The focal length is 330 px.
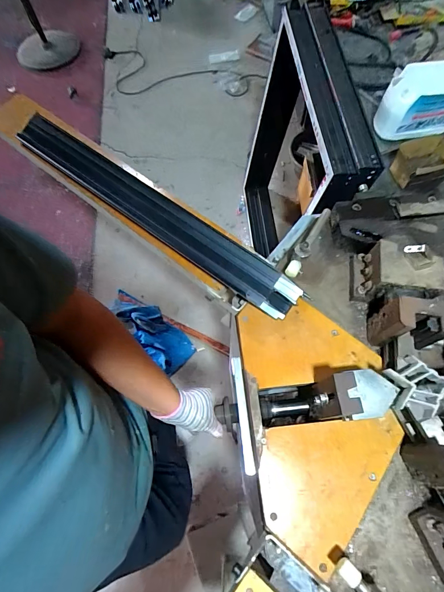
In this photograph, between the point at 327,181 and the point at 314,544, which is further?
the point at 327,181

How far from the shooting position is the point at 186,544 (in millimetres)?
1234

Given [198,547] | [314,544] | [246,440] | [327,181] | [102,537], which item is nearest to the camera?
[102,537]

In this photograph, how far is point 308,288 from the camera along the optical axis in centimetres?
64.1

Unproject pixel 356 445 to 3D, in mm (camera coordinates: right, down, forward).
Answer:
(216, 240, 535)

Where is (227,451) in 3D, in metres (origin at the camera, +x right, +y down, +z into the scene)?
(0.023, 0.654, 1.397)

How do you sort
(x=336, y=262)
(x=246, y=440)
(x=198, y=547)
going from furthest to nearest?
(x=198, y=547) → (x=336, y=262) → (x=246, y=440)

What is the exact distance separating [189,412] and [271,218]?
1.685m

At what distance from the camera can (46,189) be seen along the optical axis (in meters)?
2.052

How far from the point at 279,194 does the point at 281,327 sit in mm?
1540

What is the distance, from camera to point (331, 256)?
685 mm

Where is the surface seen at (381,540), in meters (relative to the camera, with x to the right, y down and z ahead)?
(0.235, 0.361, 0.491)

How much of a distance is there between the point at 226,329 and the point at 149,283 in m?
0.493

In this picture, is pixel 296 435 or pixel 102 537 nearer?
pixel 102 537

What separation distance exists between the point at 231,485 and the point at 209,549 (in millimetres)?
222

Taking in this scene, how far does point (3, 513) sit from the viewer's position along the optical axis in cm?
23.1

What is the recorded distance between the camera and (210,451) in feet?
4.637

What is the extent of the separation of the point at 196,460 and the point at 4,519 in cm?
129.3

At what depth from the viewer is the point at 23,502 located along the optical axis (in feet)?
0.811

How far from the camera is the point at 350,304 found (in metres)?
0.640

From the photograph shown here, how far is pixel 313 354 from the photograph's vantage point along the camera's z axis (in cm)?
59.1

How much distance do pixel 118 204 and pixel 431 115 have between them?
87.9 cm
